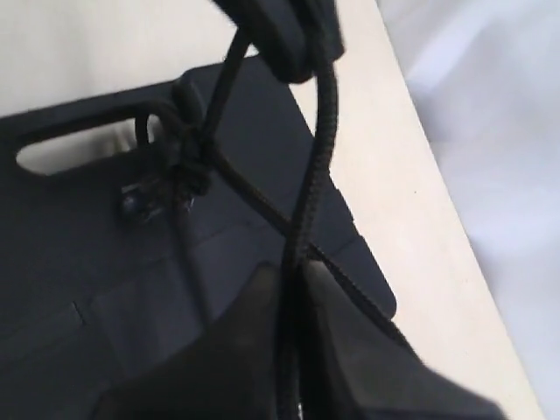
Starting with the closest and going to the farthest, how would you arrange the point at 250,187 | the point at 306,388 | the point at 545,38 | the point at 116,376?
the point at 306,388
the point at 116,376
the point at 250,187
the point at 545,38

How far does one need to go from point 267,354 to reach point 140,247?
0.175 meters

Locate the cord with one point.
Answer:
(319,149)

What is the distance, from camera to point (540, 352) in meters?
0.460

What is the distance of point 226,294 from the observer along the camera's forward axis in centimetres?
24.7

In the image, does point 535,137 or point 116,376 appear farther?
point 535,137

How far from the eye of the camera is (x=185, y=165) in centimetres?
24.2

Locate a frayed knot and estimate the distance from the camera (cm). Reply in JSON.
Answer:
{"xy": [176, 179], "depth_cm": 24.8}

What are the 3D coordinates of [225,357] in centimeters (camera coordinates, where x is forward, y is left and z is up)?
(6.8, 0.8, -2.6)

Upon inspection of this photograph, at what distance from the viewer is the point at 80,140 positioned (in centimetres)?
28.5

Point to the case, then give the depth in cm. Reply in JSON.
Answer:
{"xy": [106, 290], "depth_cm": 21.5}

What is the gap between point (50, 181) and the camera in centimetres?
21.6

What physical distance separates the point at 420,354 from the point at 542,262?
165 mm

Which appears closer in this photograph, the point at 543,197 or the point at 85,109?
the point at 85,109

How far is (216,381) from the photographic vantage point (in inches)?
2.36

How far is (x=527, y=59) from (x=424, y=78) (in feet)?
0.377

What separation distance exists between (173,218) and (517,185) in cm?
36.9

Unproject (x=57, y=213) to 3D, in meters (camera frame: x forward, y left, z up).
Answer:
(0.214, 0.109, -0.010)

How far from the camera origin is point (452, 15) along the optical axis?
18.51 inches

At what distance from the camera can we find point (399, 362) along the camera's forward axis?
68mm
